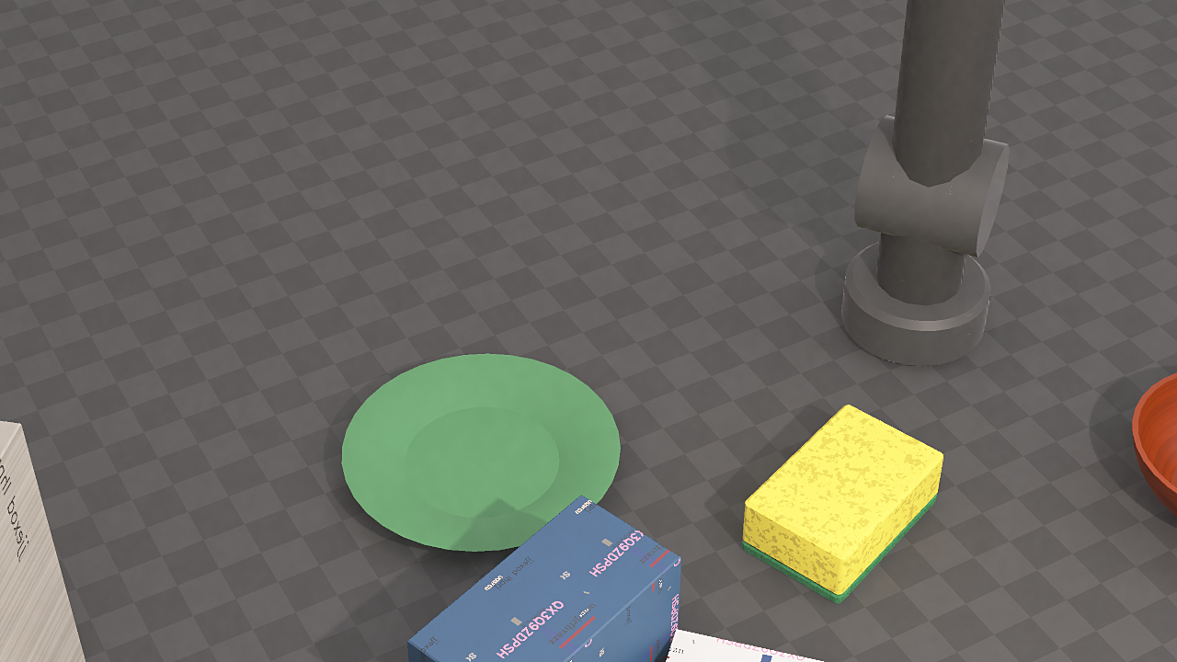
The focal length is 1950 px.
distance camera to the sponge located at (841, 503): 1002 mm
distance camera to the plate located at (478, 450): 1076 mm
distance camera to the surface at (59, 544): 1030 mm
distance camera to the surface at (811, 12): 1418 mm
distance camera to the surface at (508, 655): 890 mm
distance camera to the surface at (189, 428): 1096 mm
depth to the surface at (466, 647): 893 mm
